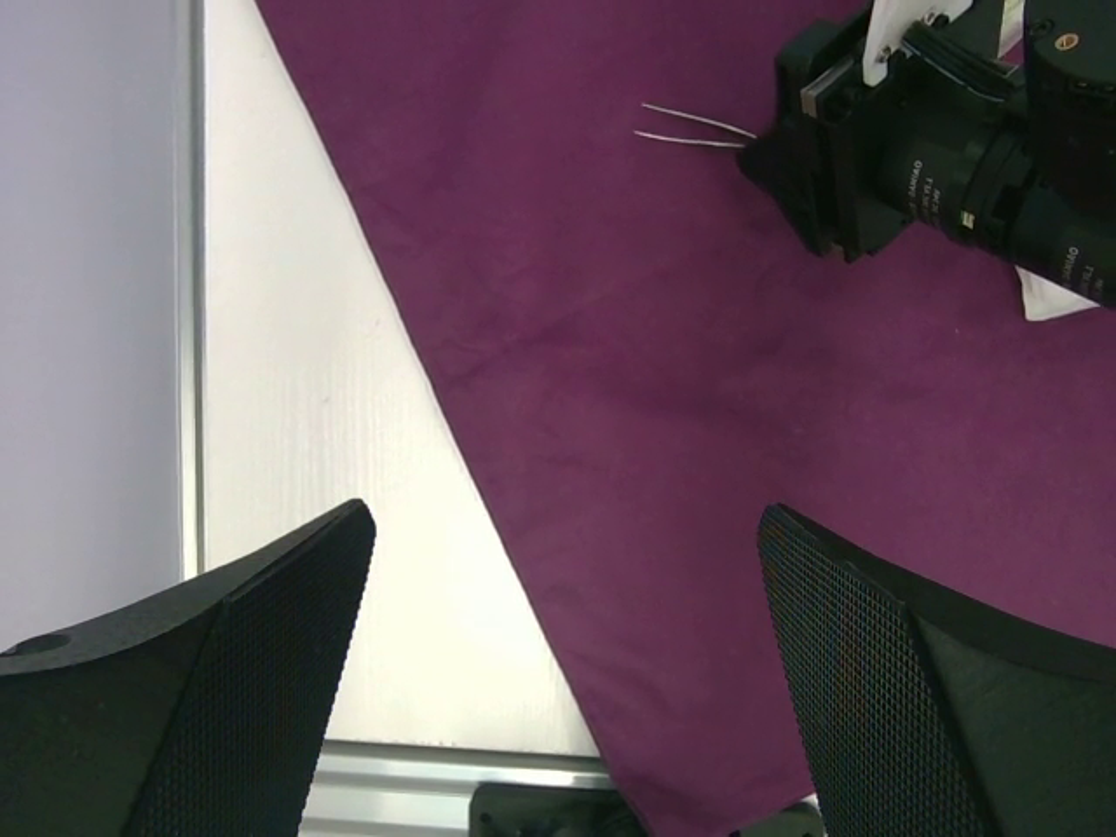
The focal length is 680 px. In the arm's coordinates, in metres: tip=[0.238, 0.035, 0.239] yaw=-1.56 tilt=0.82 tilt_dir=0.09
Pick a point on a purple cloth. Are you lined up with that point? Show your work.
Purple cloth: at (649, 370)
Going straight down, the gripper lands at: (602, 445)
Offset right in the image ≈ 0.024 m
Offset up in the image ≈ 0.041 m
Image right, in the arm's axes = (cos(yaw), sin(yaw)) = (cos(-1.56), sin(-1.56)) = (0.011, -1.000)
Image up, in the arm's axes = (-sin(yaw), cos(yaw)) = (1.000, 0.011)
Move = offset right × image right + offset up × image up = 0.024 × (0.011, -1.000) + 0.041 × (1.000, 0.011) = (0.041, -0.024) m
Goal = tip + move = (0.238, 0.035) + (0.041, -0.024) = (0.279, 0.011) m
Distance to move = √(0.041² + (-0.024)²) = 0.048 m
Lined up (within 0.02 m)? 0.048 ≥ 0.02, so no
